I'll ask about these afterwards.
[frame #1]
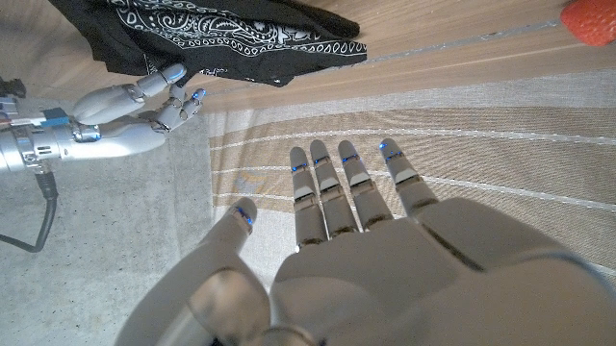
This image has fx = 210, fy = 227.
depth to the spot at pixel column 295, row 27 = 0.222 metres
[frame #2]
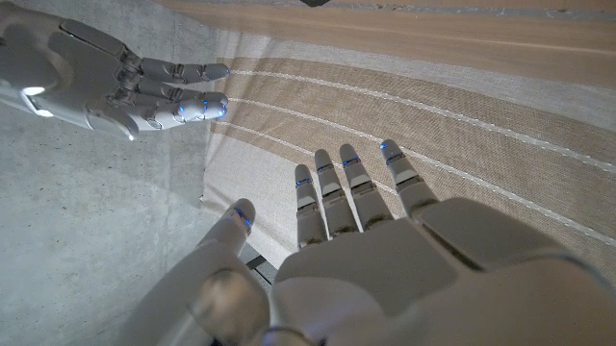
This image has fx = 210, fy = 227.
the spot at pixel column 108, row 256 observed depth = 0.960 metres
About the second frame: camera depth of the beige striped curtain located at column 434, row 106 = 0.520 metres
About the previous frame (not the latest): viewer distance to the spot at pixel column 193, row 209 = 1.066 metres
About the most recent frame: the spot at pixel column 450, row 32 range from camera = 0.340 metres
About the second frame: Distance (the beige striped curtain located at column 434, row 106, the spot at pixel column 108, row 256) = 1.359 metres
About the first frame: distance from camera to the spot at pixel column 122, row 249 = 0.839 metres
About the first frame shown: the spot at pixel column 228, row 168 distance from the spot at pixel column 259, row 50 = 0.827 metres
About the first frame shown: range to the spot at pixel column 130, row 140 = 0.272 metres
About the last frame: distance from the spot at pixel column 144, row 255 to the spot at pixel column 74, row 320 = 0.332 metres
